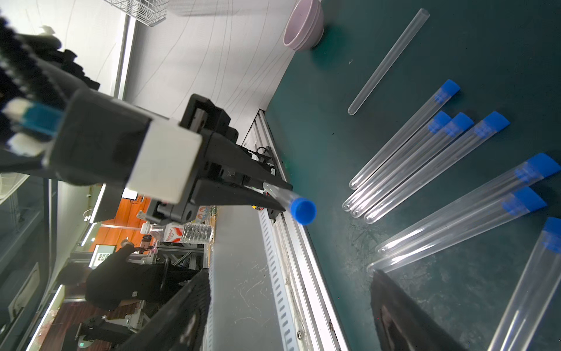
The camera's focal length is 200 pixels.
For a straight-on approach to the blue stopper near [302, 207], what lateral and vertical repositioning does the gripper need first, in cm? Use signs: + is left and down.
[-0.9, -1.3]
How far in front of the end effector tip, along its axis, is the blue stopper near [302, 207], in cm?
4.0
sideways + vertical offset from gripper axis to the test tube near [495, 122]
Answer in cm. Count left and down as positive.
[-18.4, -4.6]
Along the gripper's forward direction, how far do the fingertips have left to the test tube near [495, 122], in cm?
11.3
